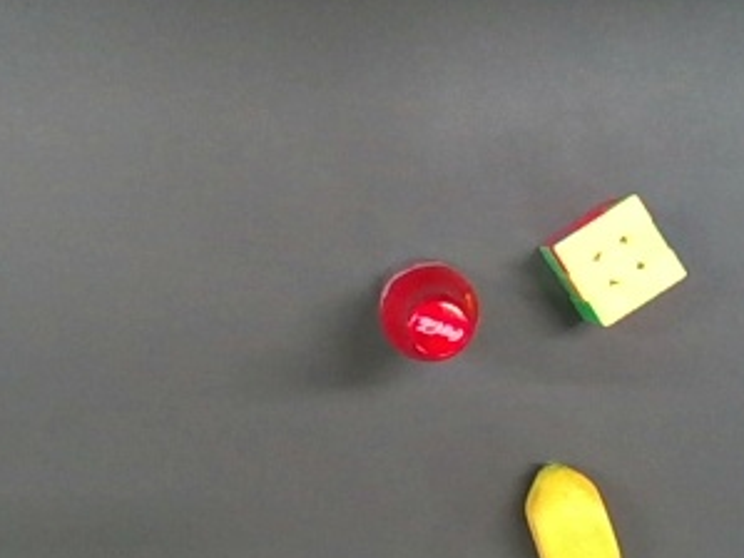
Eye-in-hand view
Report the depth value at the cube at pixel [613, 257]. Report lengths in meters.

0.552 m

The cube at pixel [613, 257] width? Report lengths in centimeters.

6.1 cm

